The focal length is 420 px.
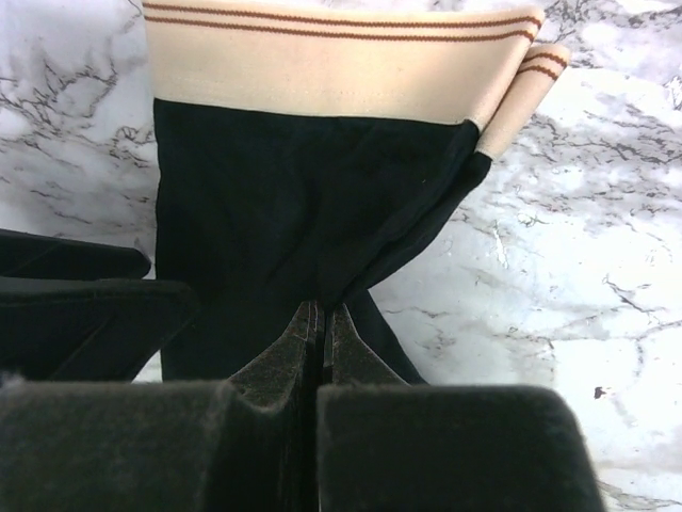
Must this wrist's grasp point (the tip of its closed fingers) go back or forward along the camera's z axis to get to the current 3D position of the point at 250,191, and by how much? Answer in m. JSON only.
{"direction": "forward", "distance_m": 0.025}

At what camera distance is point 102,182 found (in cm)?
18.8

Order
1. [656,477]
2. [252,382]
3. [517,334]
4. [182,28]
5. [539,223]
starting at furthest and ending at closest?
[656,477] > [517,334] > [539,223] > [182,28] > [252,382]

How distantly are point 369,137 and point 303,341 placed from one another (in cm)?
9.2

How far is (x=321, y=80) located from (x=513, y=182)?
8.8cm

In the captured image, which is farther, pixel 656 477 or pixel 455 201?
pixel 656 477

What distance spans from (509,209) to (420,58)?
7.3 centimetres

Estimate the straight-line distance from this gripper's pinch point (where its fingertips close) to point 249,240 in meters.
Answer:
0.056

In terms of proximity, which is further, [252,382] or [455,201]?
[455,201]

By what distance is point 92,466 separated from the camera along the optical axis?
1.19 inches

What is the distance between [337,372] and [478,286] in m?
0.127

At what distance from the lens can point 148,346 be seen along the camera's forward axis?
0.156 meters

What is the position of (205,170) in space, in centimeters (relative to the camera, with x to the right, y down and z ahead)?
(-5.8, -3.7, 17.5)

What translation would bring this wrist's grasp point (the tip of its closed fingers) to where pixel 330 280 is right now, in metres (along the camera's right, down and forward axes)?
(0.001, -0.011, 0.016)

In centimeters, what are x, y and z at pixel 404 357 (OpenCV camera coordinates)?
(3.0, 5.0, 21.0)

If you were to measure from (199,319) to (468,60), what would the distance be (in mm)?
160

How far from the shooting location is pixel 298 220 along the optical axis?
0.176 meters

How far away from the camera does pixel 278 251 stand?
0.182 m

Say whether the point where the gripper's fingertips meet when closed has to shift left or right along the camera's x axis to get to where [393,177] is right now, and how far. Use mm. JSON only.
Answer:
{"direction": "right", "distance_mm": 25}

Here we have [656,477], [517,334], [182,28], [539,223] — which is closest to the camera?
[182,28]

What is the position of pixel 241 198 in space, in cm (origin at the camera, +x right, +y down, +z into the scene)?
(-4.3, -2.5, 17.6)

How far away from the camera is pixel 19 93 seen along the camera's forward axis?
6.89 inches

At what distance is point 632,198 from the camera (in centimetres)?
17.2

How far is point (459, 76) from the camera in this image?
5.89 inches

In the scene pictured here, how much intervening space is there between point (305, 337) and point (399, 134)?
0.092m

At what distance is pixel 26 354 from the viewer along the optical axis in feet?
0.399

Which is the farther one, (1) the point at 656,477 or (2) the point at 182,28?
(1) the point at 656,477
